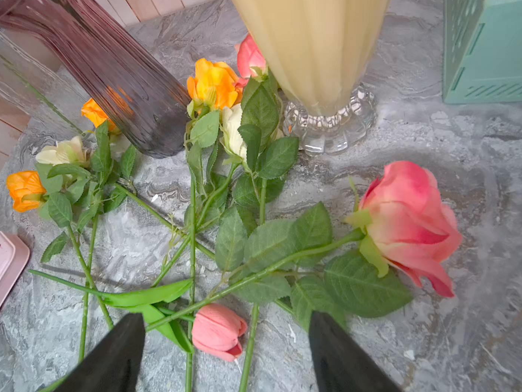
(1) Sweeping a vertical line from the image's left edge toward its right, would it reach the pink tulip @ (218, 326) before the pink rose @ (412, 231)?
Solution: yes
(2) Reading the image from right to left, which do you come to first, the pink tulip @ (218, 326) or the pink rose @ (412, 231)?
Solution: the pink rose
